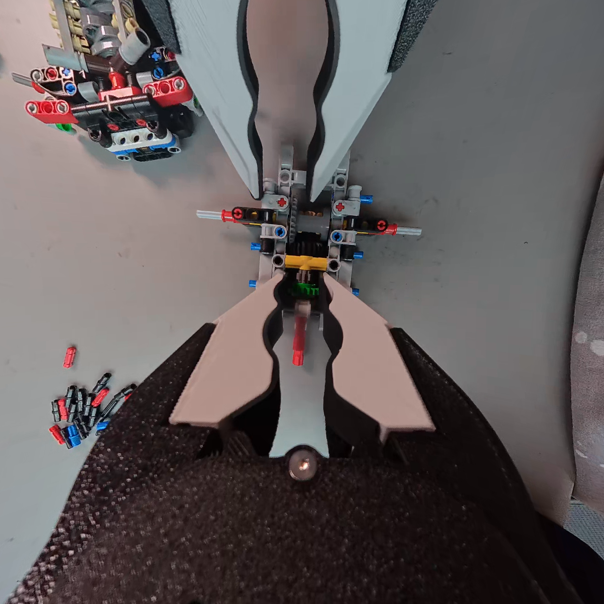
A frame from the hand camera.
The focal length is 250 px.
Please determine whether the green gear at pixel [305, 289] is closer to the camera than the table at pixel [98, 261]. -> yes
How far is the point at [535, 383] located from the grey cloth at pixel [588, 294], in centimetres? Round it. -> about 7 centimetres
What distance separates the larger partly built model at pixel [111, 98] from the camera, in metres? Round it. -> about 0.13 metres
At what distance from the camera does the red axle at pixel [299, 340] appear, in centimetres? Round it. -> about 15 centimetres
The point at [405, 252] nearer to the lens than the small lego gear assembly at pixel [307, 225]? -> no
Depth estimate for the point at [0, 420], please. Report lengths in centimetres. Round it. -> about 19 centimetres
